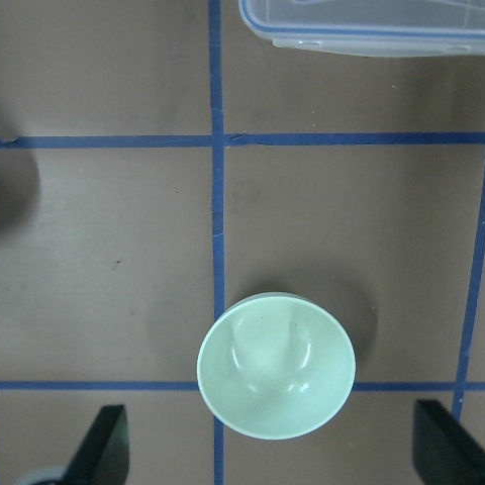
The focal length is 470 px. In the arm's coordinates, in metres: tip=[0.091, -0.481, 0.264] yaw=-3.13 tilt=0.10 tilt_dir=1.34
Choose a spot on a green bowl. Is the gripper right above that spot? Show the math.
Green bowl: pixel (276, 363)
Where the gripper would land: (252, 244)
Error right in the image ≈ 0.021 m
Error up in the image ≈ -0.117 m
Image right, in the arm's axes = (cos(yaw), sin(yaw)) = (cos(-3.13), sin(-3.13)) = (-1.000, -0.012)
Image up, in the arm's axes = (-sin(yaw), cos(yaw)) = (0.012, -1.000)
Move = error right · image right + error up · image up = 0.021 · (-1.000, -0.012) + (-0.117) · (0.012, -1.000) = (-0.022, 0.117) m
Goal = tip + move = (0.091, -0.481) + (-0.022, 0.117) = (0.069, -0.364) m
Distance to move = √((-0.022)² + 0.117²) = 0.119 m
Lined up (within 0.02 m)? 0.119 ≥ 0.02, so no
